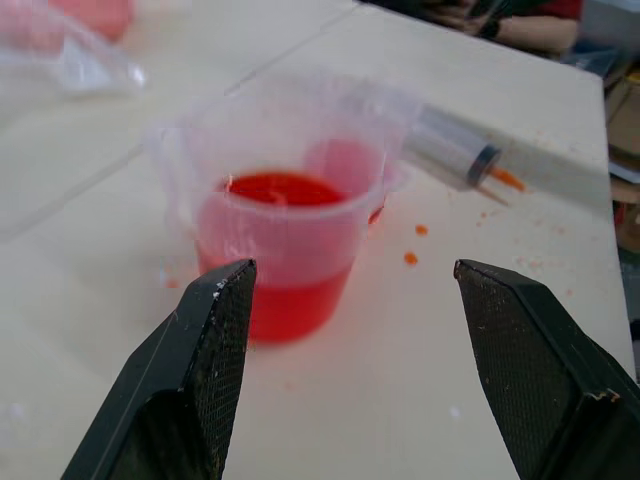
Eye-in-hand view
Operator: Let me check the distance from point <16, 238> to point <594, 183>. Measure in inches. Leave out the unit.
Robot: 18.9
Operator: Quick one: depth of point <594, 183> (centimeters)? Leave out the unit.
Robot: 37.9
